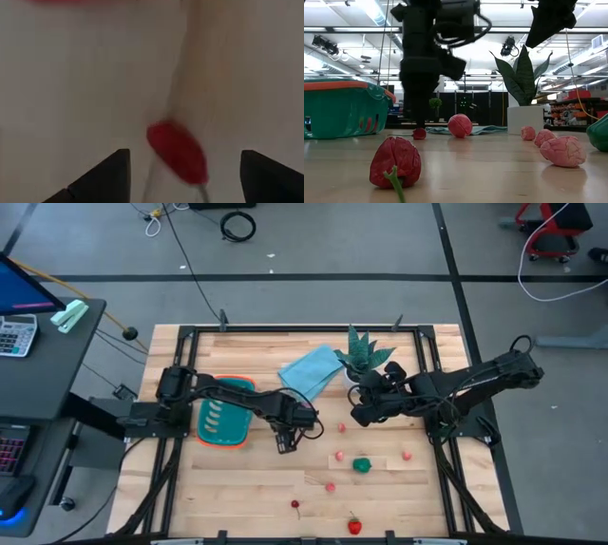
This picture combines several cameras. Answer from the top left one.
- the small red chilli at (179, 151) distance along gripper axis (m): 0.02
